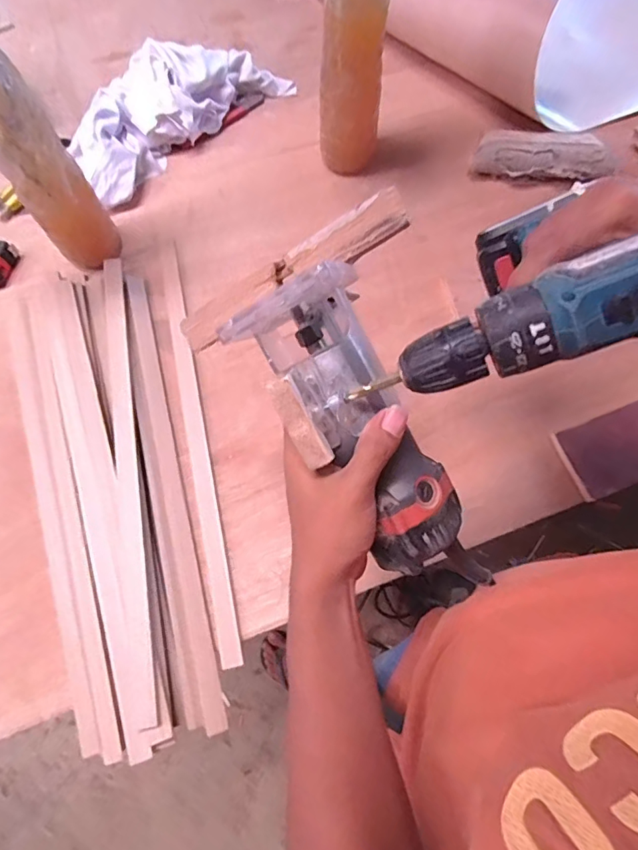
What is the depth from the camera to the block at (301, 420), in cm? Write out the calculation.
Edge pixels: (274, 379), (325, 468)
Actual size across the line of sight ≈ 6.7 cm
Apparent size = √((325 − 274)² + (468 − 379)²) = 103 px
Focal length ≈ 480 px
Depth = focal length × actual size / apparent size = 480 × 6.7 / 103 = 31.2 cm
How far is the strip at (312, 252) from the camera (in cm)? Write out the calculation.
Edge pixels: (188, 341), (403, 203)
Actual size across the line of sight ≈ 18.9 cm
Apparent size = √((403 − 188)² + (341 − 203)²) = 255 px
Depth = focal length × actual size / apparent size = 480 × 18.9 / 255 = 35.6 cm
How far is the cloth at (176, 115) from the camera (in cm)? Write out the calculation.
Edge pixels: (77, 164), (249, 52)
Actual size across the line of sight ≈ 31.9 cm
Apparent size = √((249 − 77)² + (164 − 52)²) = 205 px
Depth = focal length × actual size / apparent size = 480 × 31.9 / 205 = 74.7 cm
